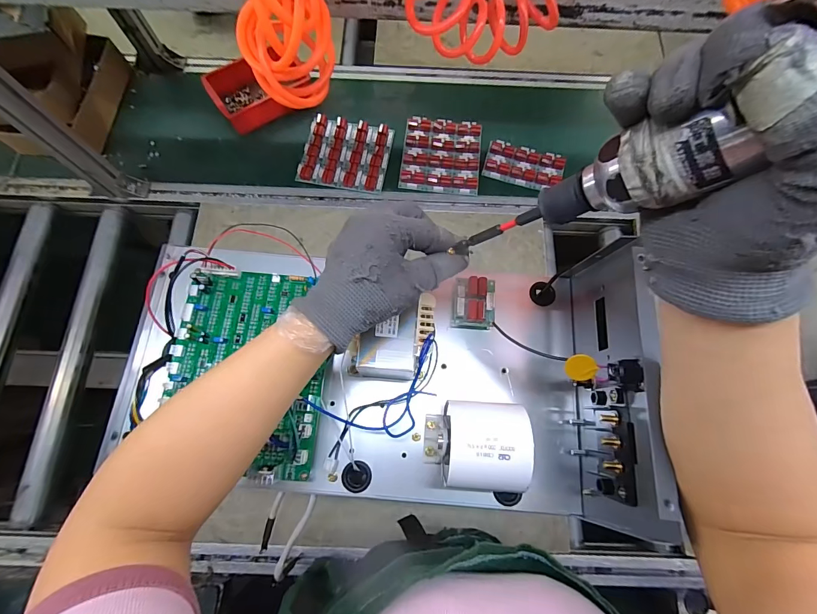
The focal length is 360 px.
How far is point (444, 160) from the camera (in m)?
0.78
